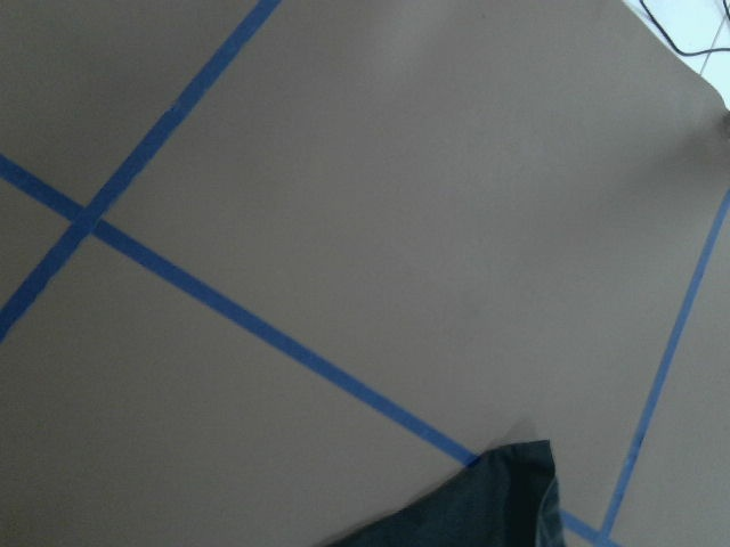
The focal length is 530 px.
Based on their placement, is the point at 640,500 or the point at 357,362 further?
the point at 640,500

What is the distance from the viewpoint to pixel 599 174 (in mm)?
341

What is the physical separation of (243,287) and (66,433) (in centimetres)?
10.1

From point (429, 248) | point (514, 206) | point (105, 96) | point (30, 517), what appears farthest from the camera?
point (514, 206)

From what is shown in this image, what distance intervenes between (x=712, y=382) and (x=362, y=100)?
29.9 cm

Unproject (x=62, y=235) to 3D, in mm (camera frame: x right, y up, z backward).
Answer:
(-137, 19, -239)

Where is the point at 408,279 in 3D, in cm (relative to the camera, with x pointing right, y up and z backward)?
(2.4, -0.2, -29.1)

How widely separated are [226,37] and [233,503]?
0.23m

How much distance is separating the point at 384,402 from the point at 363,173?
124 mm

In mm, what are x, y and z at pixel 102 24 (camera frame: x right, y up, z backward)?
(-126, 121, -253)

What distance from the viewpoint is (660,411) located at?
343 mm

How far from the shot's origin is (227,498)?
9.99 inches

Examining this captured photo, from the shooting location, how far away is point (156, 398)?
24.6cm

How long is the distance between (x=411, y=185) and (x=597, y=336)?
6.00 inches

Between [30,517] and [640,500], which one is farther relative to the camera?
[640,500]

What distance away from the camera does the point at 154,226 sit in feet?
0.83

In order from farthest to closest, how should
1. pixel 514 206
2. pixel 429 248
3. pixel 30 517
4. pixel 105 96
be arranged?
pixel 514 206 > pixel 429 248 > pixel 105 96 > pixel 30 517

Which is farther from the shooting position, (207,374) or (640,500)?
(640,500)

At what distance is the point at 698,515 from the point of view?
0.35 meters

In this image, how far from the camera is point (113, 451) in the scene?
24.1cm

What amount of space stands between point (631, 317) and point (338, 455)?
0.681 ft

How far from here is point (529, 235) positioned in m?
0.32

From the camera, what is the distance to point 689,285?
359 millimetres
